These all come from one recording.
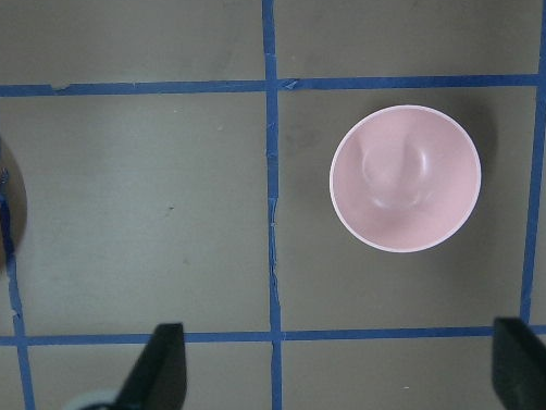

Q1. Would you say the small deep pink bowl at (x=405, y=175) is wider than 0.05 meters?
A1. Yep

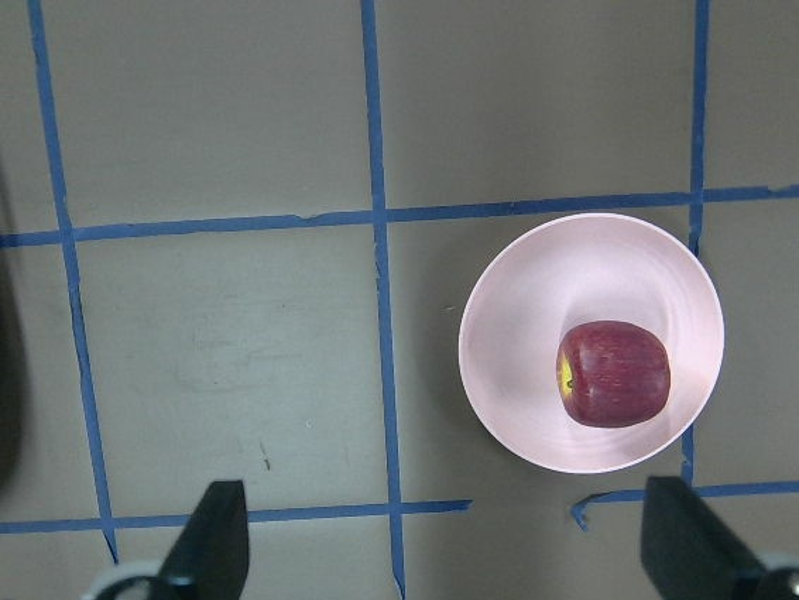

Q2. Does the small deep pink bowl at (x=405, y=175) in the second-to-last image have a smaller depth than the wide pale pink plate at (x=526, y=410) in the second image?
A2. Yep

